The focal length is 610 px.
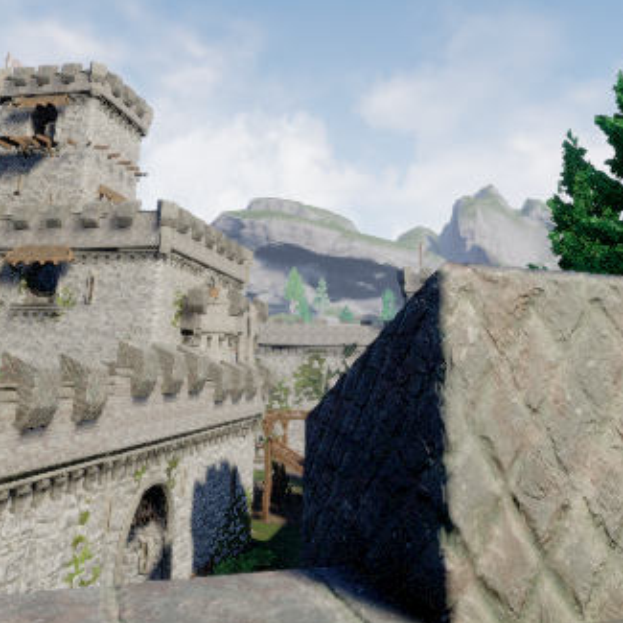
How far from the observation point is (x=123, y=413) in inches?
998

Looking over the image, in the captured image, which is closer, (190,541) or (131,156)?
(190,541)

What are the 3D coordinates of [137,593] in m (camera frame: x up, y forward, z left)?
(-0.82, 1.99, 0.52)

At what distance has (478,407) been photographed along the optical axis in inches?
70.4

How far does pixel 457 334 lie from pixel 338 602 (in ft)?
2.85

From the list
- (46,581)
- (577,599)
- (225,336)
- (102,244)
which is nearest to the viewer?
(577,599)

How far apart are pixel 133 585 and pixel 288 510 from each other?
2088 inches

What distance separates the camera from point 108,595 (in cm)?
198

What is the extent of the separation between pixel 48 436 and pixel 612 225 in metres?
17.8

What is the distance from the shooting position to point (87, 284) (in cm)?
4752

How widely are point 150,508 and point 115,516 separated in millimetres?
4581

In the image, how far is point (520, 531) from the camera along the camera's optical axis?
180 centimetres

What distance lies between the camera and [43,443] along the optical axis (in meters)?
20.4

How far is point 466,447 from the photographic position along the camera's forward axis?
177 centimetres

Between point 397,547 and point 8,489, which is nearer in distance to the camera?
point 397,547

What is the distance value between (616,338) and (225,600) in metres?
1.43

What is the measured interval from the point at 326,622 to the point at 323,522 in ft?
2.58

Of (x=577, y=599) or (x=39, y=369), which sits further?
(x=39, y=369)

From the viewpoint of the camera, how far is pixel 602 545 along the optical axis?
1.89m

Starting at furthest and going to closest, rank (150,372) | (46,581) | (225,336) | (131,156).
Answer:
(131,156)
(225,336)
(150,372)
(46,581)

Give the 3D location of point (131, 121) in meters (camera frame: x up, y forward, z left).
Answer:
(20.08, 61.72, 18.83)

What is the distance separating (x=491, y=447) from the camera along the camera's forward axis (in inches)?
70.6

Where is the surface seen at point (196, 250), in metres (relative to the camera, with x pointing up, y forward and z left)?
(5.59, 52.12, 9.83)
